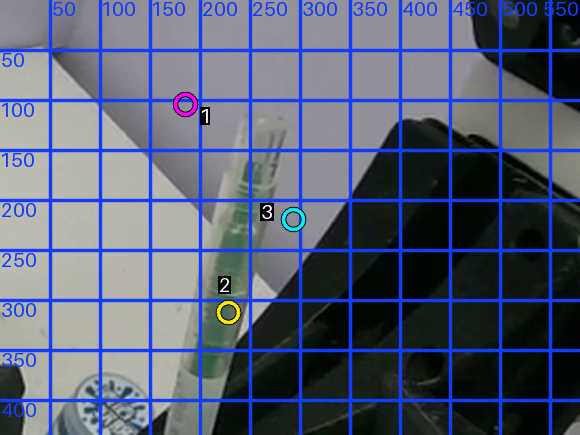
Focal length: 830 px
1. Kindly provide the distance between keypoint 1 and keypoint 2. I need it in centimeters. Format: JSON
{"answer_cm": 79.3}
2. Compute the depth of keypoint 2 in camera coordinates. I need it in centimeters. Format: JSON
{"answer_cm": 15.3}
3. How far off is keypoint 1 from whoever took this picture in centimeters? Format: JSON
{"answer_cm": 92.5}
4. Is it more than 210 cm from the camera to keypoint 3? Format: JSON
{"answer": false}
